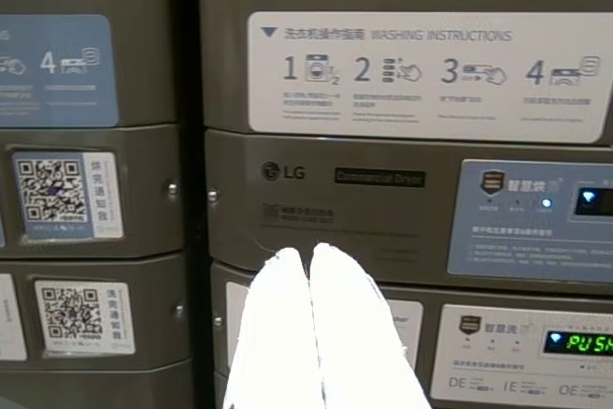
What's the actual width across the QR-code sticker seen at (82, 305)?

Approximately 9.7 cm.

